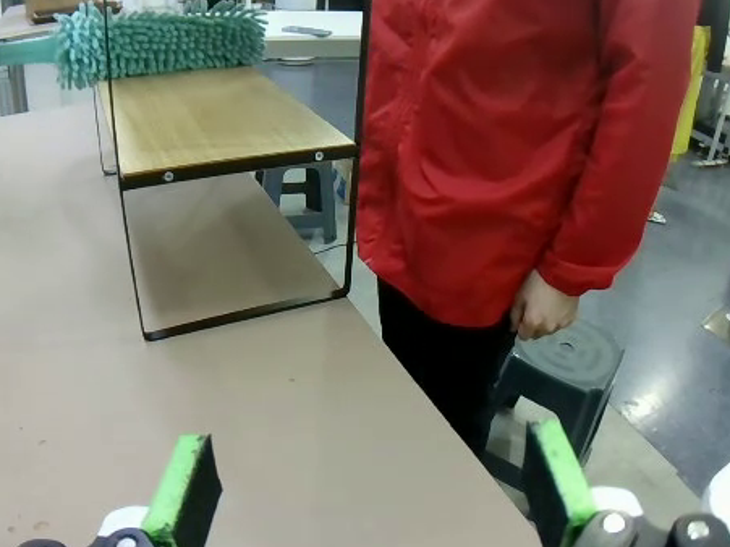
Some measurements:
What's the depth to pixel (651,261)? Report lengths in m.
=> 2.299
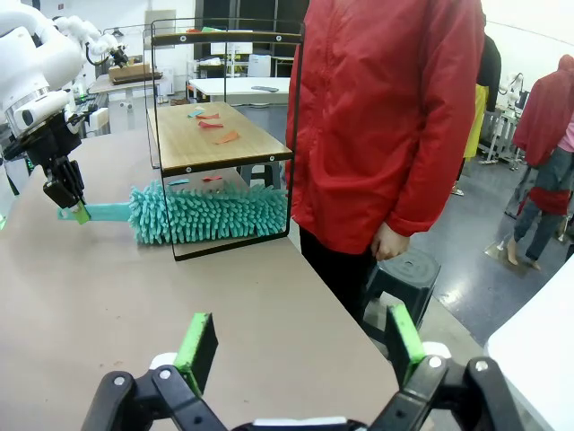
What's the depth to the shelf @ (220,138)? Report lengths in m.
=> 0.536
